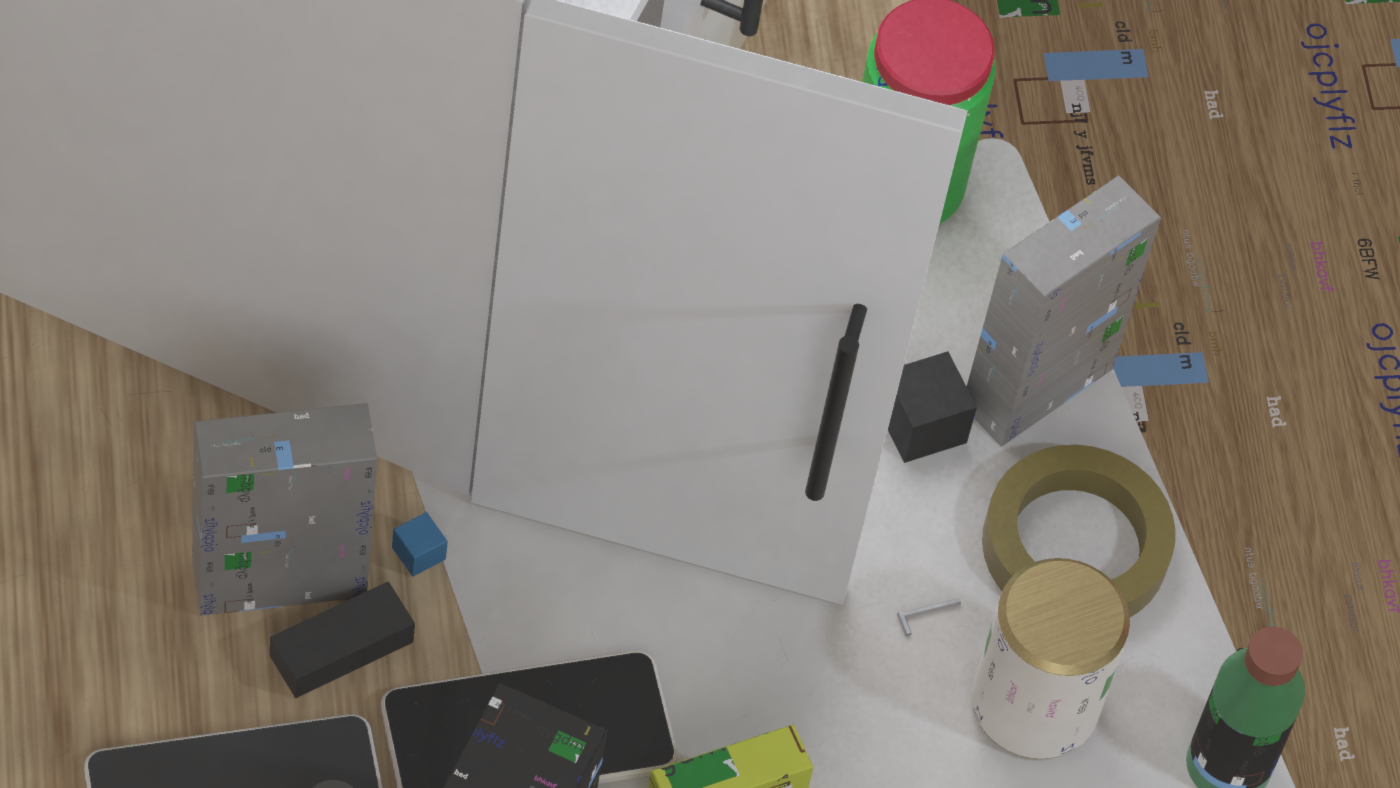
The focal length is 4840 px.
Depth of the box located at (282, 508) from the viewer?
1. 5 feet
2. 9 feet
2. 9 feet

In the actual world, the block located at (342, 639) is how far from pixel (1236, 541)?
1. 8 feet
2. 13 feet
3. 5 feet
3. 5 feet

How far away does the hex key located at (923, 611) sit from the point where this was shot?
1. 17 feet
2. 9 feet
2. 9 feet

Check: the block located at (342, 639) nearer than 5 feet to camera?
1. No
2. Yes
1. No

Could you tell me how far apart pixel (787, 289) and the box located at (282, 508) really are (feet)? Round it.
1 foot.

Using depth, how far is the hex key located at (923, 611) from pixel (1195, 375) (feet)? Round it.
4 feet.

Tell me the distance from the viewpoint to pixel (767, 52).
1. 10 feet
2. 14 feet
1. 10 feet

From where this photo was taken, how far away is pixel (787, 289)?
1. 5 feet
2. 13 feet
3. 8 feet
3. 8 feet

